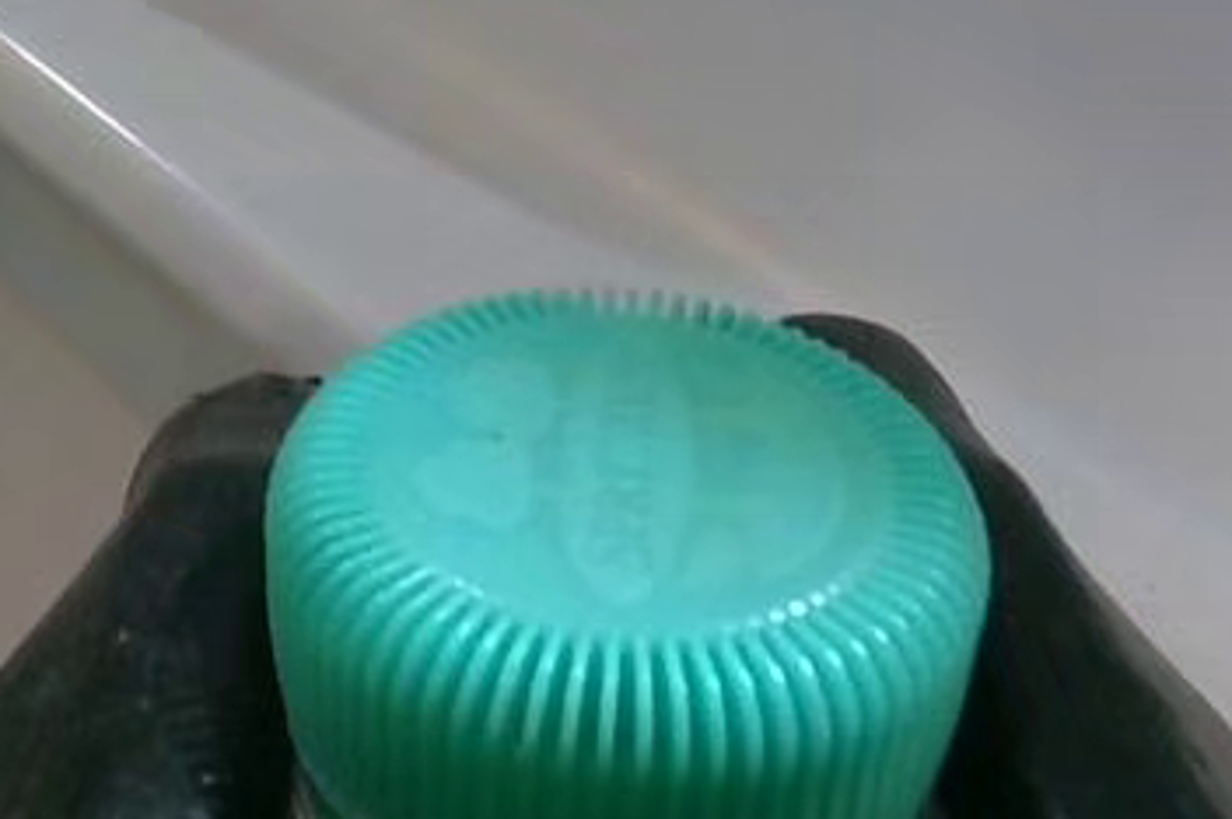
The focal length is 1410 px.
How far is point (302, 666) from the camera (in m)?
0.062
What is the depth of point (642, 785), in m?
0.057
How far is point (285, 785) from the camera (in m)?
0.063
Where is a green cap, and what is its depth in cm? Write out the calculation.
Pixel: (631, 568)
Edge pixels: (274, 645), (974, 645)
Size in the image = 974 − 274 = 700 px
Physical size ≈ 3.1 cm
Distance from the camera = focal length × physical size / size in the image = 1410 × 3.1 / 700 = 6.2 cm
